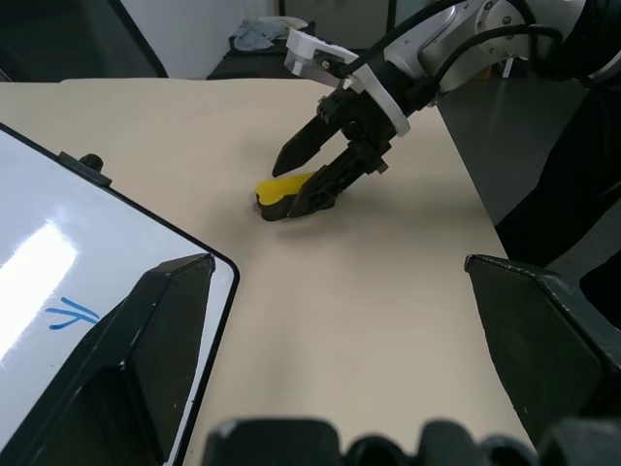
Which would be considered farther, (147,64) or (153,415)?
(147,64)

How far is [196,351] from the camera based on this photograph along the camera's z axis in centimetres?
8.9

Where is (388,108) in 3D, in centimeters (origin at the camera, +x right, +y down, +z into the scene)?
(5.6, -9.1, 27.3)

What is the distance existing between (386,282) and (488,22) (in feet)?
0.622

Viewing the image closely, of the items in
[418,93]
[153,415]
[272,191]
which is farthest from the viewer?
[272,191]

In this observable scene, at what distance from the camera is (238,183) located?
0.372m

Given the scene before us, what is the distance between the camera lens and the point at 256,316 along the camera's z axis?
0.253m

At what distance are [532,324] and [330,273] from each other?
0.699 feet

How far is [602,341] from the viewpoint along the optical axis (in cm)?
6.1

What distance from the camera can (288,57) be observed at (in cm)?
29.9

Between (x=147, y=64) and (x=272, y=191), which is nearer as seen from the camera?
(x=272, y=191)

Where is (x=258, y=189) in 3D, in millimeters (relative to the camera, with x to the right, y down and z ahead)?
(-46, -41, 339)

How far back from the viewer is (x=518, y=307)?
0.260 feet

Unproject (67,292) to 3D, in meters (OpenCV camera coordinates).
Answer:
(-0.125, 0.029, 0.195)

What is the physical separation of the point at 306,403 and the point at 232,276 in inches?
4.07

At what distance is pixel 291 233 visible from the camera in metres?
0.320

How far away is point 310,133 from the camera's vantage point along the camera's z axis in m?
0.335

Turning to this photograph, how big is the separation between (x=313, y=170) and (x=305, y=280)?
152 millimetres

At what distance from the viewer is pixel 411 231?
0.320 metres

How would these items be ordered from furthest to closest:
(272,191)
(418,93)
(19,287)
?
(272,191)
(418,93)
(19,287)

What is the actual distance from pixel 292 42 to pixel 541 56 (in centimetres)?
17.6

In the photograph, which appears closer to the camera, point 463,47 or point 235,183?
point 463,47

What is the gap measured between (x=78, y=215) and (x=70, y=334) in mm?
75
